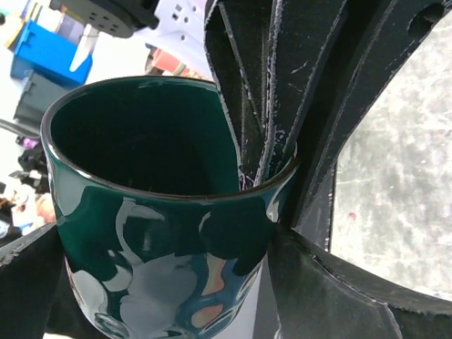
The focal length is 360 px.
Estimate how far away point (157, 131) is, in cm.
16.4
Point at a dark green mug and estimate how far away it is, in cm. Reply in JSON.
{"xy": [164, 241], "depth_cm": 10.0}
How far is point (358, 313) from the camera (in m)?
0.07
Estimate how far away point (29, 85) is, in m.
2.35
